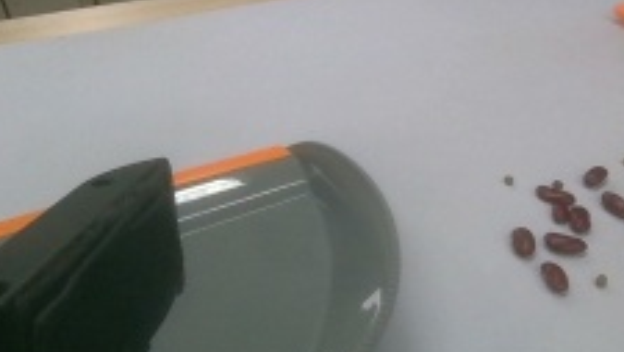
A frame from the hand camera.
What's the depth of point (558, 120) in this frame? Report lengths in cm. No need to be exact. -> Approx. 32 cm
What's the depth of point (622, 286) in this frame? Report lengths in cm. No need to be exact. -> Approx. 22 cm
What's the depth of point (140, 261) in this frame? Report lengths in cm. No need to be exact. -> Approx. 8 cm
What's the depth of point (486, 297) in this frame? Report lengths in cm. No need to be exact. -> Approx. 21 cm
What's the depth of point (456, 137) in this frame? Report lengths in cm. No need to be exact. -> Approx. 30 cm
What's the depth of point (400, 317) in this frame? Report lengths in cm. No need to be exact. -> Approx. 21 cm
